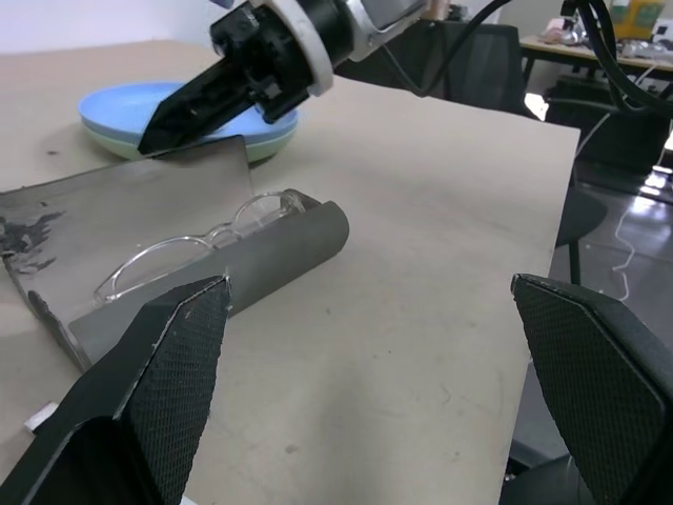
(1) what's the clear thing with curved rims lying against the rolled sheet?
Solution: it looks like a pair of clear glasses.
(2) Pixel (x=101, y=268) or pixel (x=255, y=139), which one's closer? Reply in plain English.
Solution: Pixel (x=101, y=268) is the nearer one.
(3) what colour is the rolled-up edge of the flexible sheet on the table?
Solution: it's dark grey.
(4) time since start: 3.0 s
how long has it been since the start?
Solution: 3.0 seconds
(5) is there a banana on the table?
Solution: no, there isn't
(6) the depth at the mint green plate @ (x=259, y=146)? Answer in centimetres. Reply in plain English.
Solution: 36.6 cm or so.
